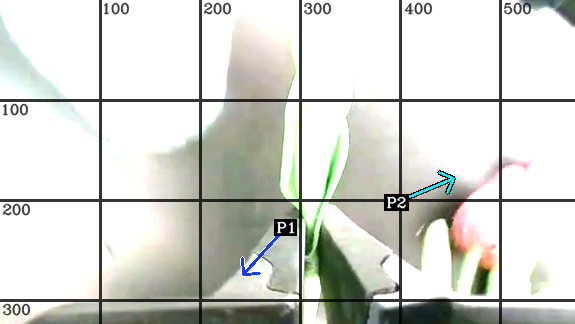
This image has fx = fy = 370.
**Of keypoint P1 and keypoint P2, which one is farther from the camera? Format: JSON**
{"value": "keypoint P2"}

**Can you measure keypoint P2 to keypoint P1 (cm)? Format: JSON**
{"value_cm": 16.0}

